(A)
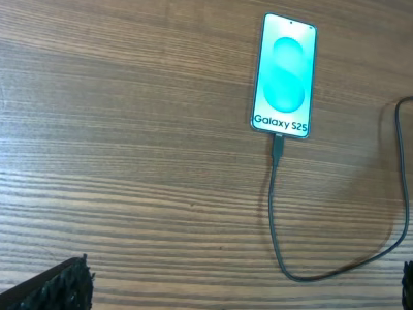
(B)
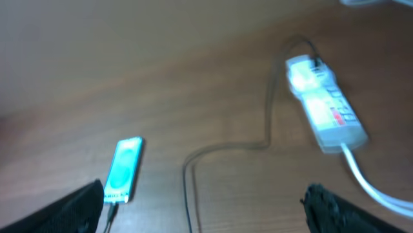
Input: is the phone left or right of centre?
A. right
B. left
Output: B.
